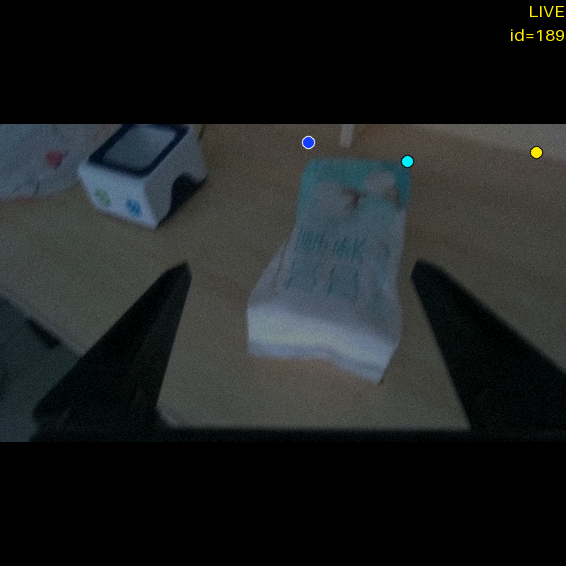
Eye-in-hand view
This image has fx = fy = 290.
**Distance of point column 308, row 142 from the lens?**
Somewhere near 384 mm.

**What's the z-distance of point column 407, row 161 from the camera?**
Looks like 347 mm.

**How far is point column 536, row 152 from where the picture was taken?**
That's 330 mm.

